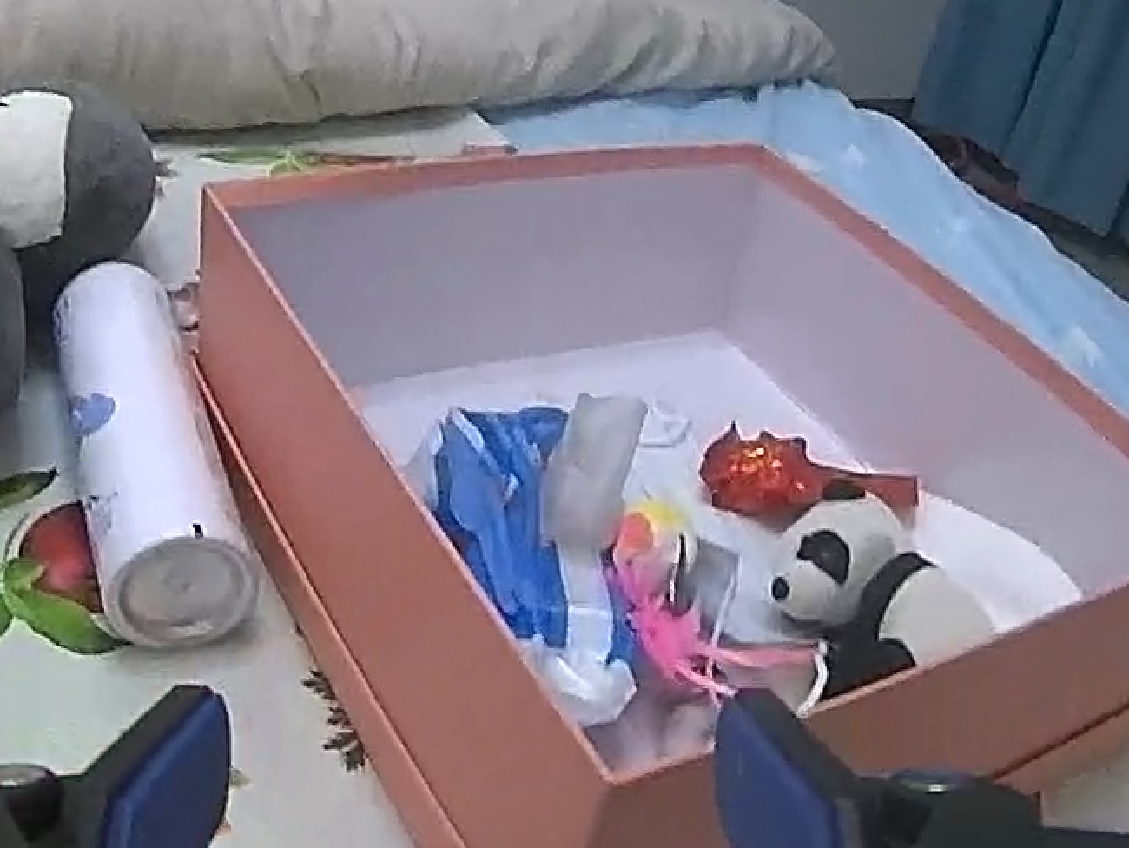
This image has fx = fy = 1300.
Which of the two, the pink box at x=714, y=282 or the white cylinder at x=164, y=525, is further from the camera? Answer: pink box
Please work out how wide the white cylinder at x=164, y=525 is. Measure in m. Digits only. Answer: 0.056
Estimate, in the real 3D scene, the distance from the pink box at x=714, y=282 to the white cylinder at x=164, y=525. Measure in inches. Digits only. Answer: 14.4
